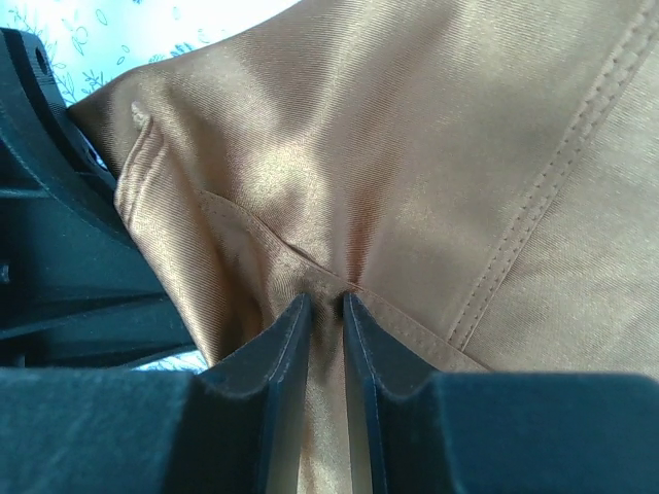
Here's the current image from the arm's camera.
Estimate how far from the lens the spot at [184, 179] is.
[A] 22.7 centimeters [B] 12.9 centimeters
[B]
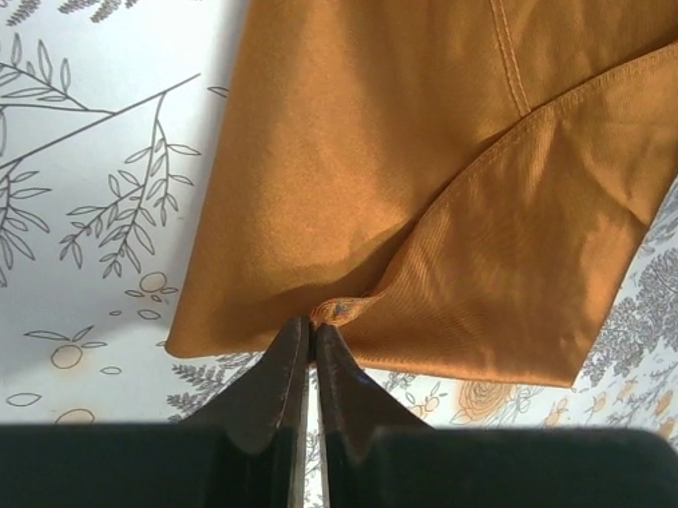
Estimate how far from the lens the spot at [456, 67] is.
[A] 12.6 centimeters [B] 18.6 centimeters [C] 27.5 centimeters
[B]
